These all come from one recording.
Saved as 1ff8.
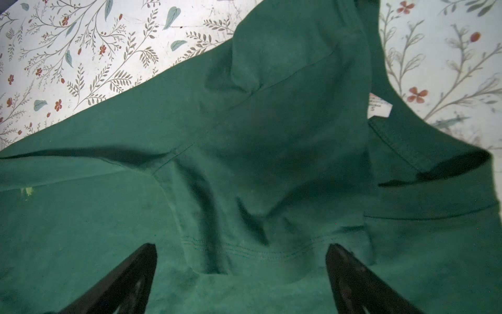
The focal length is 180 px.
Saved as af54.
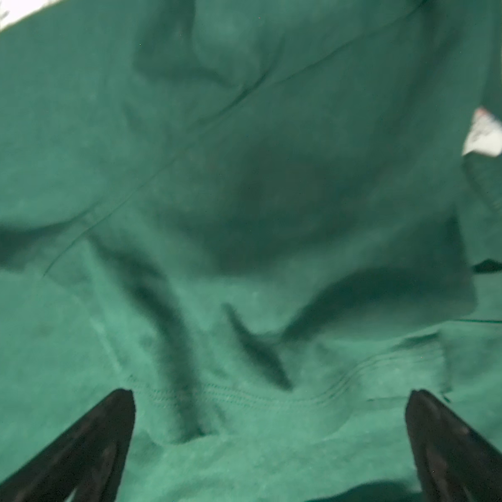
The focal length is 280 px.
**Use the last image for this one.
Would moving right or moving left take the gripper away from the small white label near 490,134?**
left

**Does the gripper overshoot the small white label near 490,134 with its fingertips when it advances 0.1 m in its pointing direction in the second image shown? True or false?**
True

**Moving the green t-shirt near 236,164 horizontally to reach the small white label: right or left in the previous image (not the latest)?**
right

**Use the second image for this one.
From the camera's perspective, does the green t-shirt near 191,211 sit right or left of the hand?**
left

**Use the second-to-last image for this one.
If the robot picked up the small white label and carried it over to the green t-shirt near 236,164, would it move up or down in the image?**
down

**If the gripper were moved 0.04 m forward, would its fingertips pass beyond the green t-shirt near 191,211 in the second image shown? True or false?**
False

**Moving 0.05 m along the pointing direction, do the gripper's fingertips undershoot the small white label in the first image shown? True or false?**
True

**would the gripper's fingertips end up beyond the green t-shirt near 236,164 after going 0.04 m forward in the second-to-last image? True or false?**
False

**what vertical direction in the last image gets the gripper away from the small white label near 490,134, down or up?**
down

